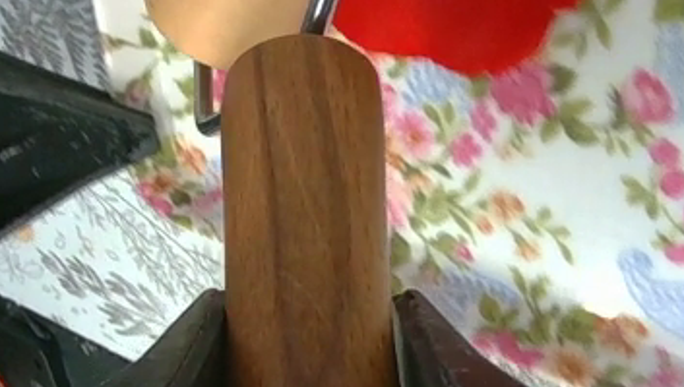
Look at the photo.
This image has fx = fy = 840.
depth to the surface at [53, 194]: 26.6 cm
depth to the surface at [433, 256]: 24.3 cm
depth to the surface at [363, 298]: 12.0 cm
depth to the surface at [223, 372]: 12.0 cm
